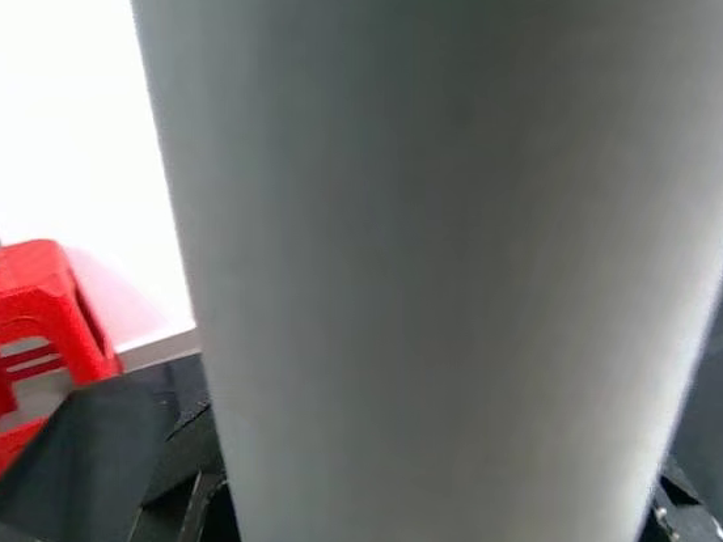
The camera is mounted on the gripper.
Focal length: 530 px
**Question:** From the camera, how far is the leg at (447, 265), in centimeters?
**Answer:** Around 4.2 centimeters.

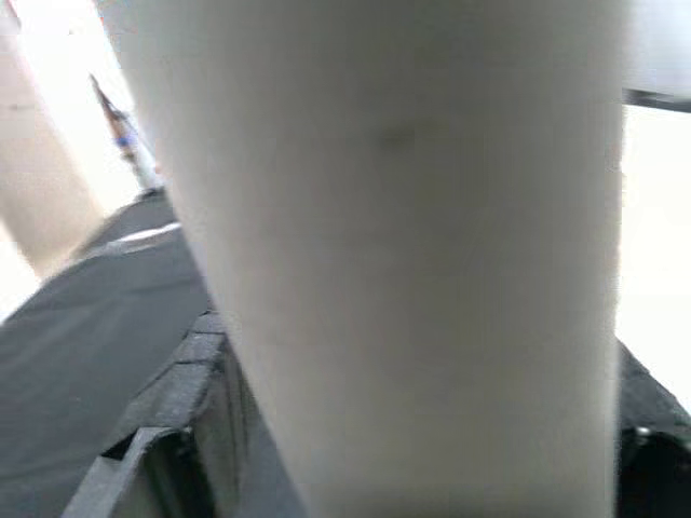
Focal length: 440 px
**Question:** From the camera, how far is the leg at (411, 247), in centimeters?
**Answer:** Around 4.5 centimeters.

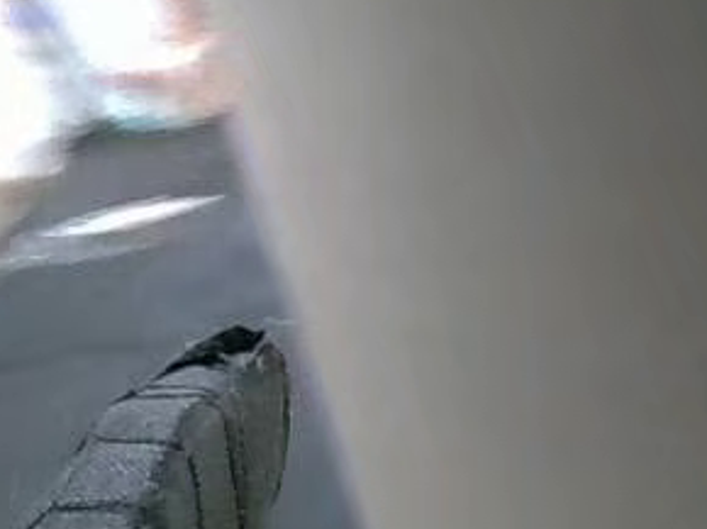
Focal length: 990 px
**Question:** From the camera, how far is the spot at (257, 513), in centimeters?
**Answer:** Around 8.7 centimeters.

